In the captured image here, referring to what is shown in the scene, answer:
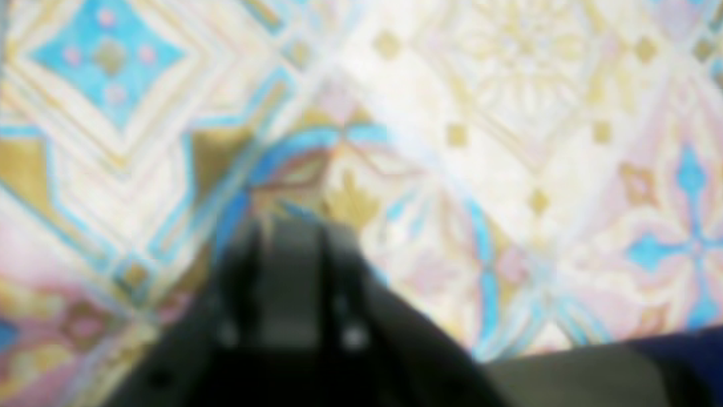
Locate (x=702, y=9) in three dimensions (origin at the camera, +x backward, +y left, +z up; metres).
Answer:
(-0.280, -0.119, 0.066)

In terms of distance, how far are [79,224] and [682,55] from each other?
0.21 m

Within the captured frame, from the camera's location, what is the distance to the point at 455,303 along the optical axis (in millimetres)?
225

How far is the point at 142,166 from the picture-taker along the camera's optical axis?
0.19 m

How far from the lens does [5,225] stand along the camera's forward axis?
0.578ft

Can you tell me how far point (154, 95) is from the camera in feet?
0.64

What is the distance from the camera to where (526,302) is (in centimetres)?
23.6

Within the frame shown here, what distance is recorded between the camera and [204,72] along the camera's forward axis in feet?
0.66

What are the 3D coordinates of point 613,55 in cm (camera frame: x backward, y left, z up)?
(-26.2, -8.3, 4.8)

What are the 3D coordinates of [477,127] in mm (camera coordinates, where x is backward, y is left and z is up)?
(-236, -35, 23)

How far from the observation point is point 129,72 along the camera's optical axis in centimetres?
19.4

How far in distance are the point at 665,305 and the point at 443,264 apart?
0.09 meters

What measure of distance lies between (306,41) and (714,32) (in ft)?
0.51

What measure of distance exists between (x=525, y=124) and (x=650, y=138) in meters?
0.05

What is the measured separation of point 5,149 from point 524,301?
15.8cm

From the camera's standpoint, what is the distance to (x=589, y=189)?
25.2 centimetres

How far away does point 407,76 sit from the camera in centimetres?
22.8
